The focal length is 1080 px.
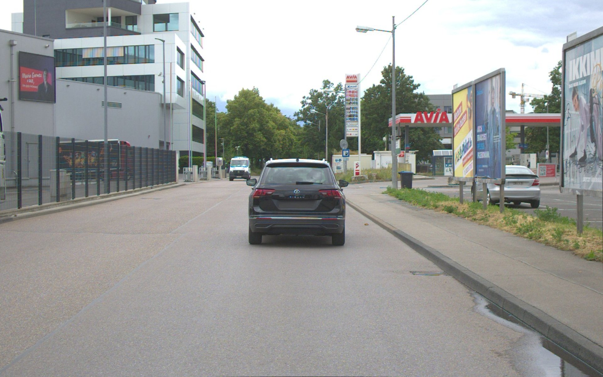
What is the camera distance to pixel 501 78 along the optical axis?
2714cm

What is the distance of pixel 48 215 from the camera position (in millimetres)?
29347

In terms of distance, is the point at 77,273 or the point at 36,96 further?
the point at 36,96

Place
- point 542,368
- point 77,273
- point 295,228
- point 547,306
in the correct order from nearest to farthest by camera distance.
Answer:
point 542,368
point 547,306
point 77,273
point 295,228

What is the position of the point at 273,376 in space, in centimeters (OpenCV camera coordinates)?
(-19, 138, 779)

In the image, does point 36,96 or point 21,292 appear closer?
point 21,292

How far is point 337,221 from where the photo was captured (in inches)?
747

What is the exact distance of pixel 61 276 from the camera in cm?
1426

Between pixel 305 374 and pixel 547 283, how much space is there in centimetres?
588

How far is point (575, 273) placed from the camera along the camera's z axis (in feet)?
45.9

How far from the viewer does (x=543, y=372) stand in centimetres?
816

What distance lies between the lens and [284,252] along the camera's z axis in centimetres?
1855

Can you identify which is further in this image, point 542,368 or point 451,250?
point 451,250

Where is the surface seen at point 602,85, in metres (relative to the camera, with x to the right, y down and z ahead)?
(5.13, -1.66, 18.21)

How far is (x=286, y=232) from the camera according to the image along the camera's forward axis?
19046 mm

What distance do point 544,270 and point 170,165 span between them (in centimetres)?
4985

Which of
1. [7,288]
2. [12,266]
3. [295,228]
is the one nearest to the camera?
[7,288]

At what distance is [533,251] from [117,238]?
871 centimetres

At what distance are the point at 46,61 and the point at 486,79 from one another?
149 ft

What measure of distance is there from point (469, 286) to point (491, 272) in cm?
73

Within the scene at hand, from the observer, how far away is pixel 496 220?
2489cm

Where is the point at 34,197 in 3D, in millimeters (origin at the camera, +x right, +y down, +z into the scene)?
(-7430, 342, 30155)

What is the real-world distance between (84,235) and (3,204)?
562 cm
